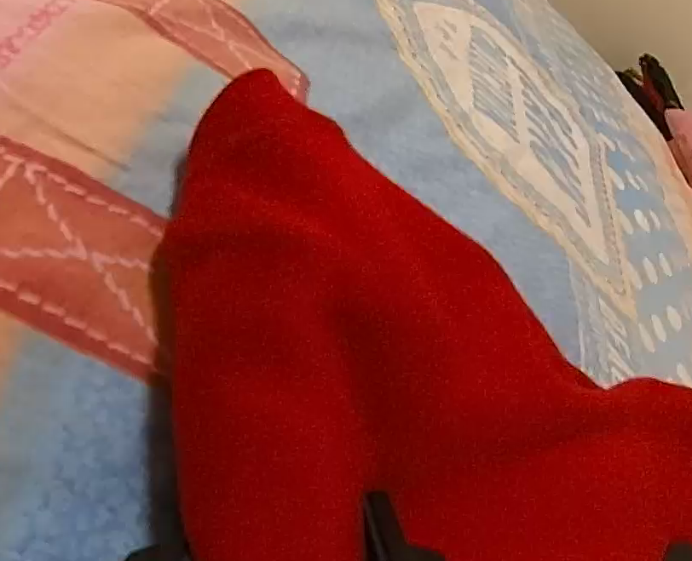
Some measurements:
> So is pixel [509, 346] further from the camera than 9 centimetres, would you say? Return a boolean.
True
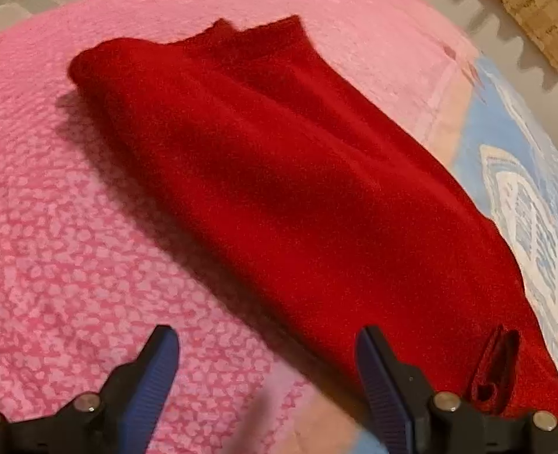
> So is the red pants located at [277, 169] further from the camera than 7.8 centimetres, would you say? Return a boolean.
True
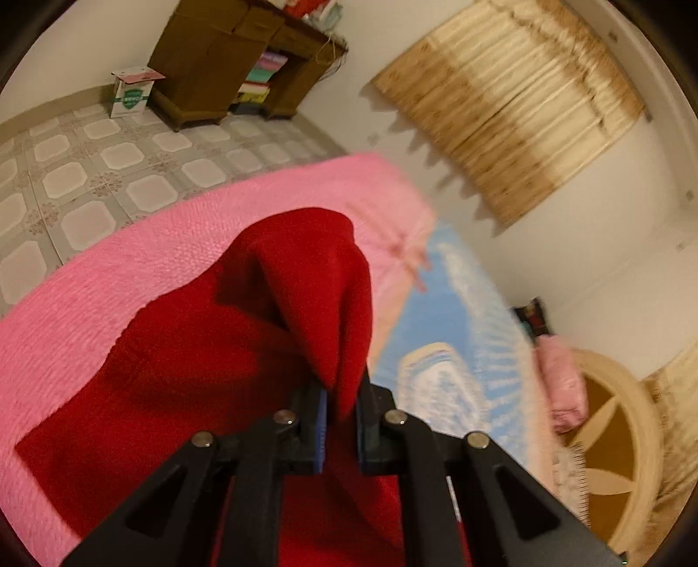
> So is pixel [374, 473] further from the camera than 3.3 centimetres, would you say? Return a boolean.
True
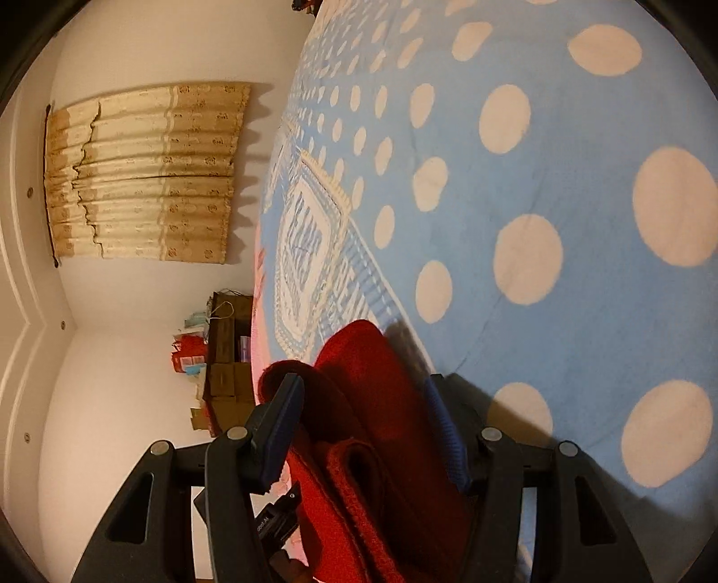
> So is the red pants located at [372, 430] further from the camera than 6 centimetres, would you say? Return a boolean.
True
